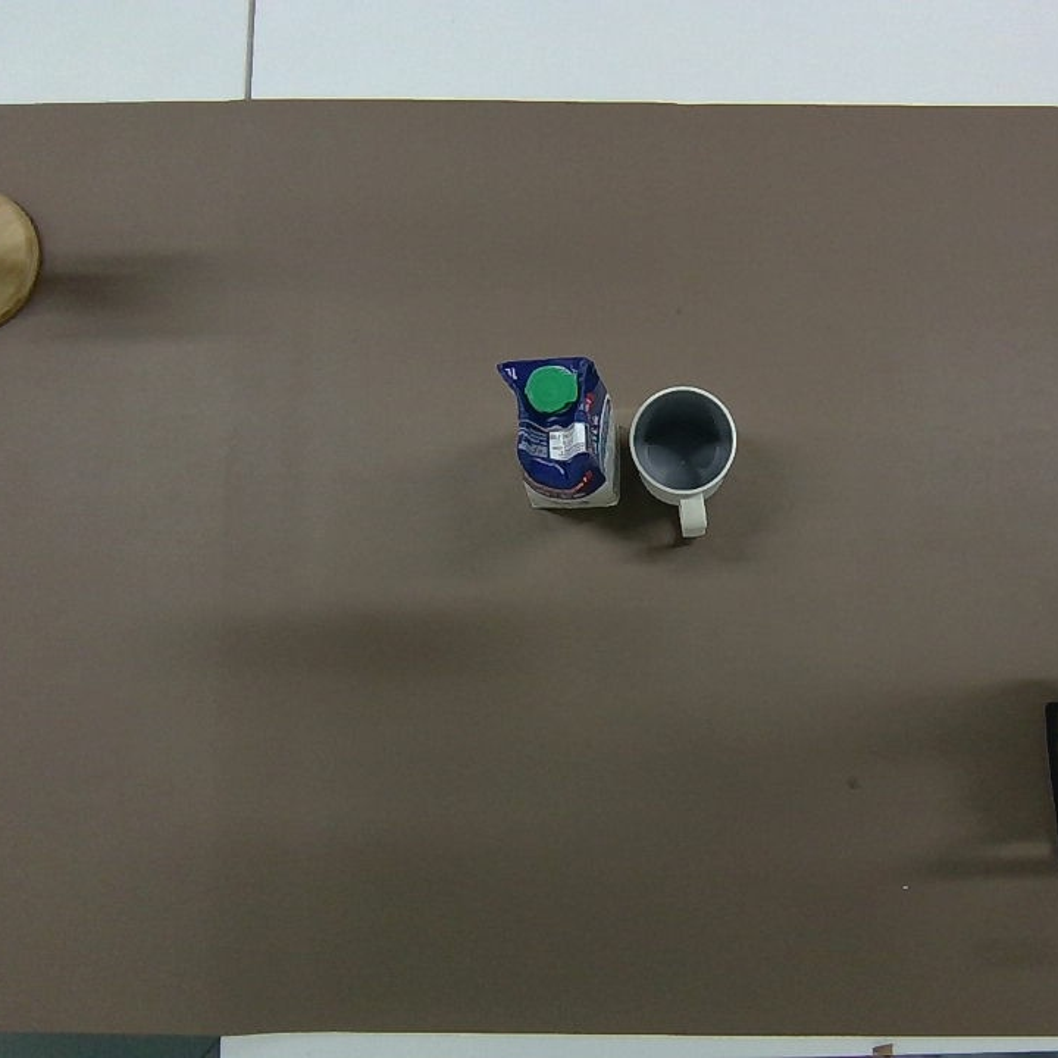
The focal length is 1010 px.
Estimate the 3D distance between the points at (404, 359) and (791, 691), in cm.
43.8
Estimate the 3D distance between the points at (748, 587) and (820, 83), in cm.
46.0
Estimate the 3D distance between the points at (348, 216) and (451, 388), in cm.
17.9
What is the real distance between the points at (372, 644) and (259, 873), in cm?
20.3
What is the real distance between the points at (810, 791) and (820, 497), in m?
0.25
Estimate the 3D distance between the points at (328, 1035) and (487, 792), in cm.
22.8
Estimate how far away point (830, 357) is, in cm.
87.4
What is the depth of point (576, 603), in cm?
84.8
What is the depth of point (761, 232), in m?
0.88
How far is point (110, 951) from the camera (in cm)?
81.2
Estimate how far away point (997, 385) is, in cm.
87.5
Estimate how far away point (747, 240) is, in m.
0.89
